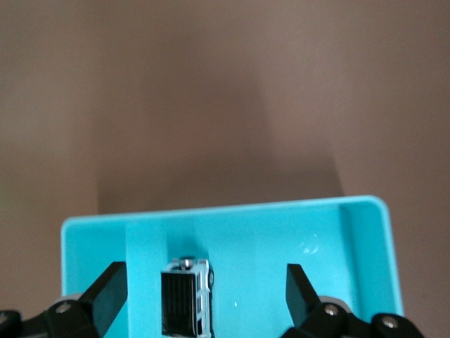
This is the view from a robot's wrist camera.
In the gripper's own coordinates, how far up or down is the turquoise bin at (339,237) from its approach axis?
down: 2.6 centimeters
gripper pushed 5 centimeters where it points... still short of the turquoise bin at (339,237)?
yes
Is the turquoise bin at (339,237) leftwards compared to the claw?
no
